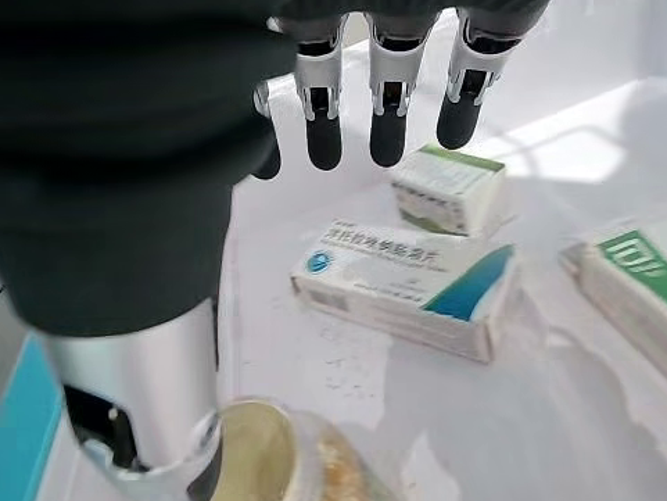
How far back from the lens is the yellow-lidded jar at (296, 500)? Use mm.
about 113 mm
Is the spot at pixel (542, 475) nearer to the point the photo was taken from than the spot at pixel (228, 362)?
yes
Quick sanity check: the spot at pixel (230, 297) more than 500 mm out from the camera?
no
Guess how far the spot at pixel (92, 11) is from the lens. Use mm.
about 43 mm
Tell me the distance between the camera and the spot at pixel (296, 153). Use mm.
about 322 mm
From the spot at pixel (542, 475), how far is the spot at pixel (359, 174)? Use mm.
about 234 mm
